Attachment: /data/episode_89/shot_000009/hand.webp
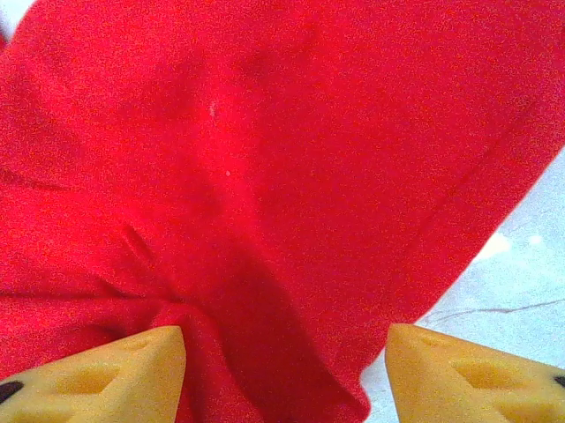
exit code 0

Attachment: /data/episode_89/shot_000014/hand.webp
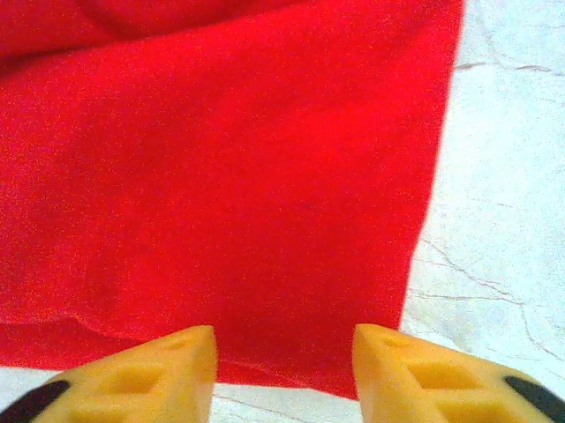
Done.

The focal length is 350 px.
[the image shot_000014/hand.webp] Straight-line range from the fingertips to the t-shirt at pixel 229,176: six centimetres.
